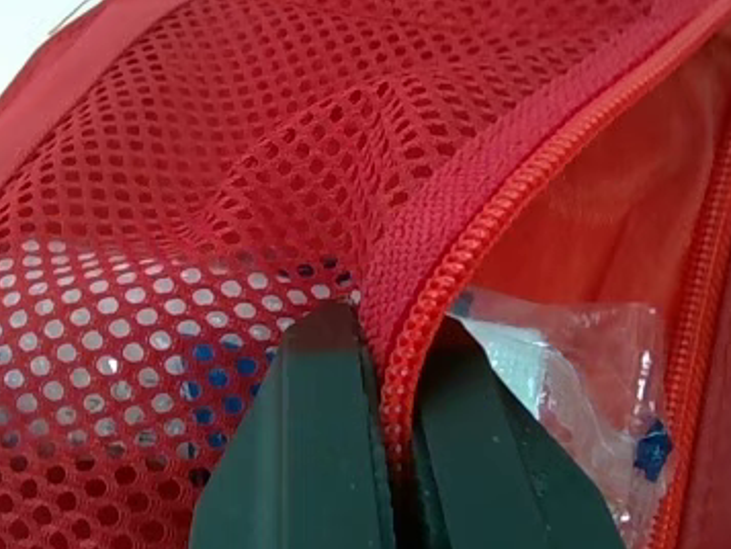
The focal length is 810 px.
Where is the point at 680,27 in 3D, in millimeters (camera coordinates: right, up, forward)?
(45, 35, 119)

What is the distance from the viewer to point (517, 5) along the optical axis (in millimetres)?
136

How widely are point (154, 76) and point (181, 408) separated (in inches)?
2.58

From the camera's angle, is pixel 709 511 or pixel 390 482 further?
pixel 709 511

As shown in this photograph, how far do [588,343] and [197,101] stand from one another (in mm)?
72

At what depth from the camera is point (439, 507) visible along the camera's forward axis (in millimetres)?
64

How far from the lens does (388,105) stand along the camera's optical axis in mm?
119

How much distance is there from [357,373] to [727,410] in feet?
0.26

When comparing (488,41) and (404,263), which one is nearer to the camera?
(404,263)

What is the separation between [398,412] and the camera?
6.9 cm

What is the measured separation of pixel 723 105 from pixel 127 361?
103mm

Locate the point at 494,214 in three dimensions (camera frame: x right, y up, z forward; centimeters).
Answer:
(1.2, 0.6, 8.0)

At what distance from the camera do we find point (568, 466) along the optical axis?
0.07m

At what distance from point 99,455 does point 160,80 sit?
70 mm

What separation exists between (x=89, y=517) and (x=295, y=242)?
4.4 centimetres

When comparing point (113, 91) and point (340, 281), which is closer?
point (340, 281)

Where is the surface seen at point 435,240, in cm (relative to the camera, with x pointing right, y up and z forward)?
(0.7, 0.3, 8.0)

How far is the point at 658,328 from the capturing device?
11.2 centimetres

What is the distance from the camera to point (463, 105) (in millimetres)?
111

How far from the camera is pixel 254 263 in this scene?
0.359ft

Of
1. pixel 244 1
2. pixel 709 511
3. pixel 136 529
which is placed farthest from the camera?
pixel 244 1

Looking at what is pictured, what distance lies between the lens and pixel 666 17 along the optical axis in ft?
0.41

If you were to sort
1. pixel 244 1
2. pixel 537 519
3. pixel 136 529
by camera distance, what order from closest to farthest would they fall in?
pixel 537 519
pixel 136 529
pixel 244 1
